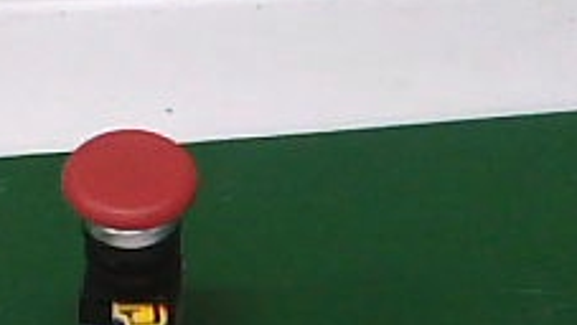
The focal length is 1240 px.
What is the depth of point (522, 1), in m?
0.612
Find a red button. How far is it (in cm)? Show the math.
Position in the image: (128, 179)
Edges: (64, 180), (196, 180)
Apparent size = 196 - 64 = 132 px
Actual size ≈ 3.6 cm
Distance = focal length * actual size / apparent size = 1240 * 3.6 / 132 = 33.8 cm
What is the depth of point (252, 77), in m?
0.577
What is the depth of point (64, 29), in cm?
59.3
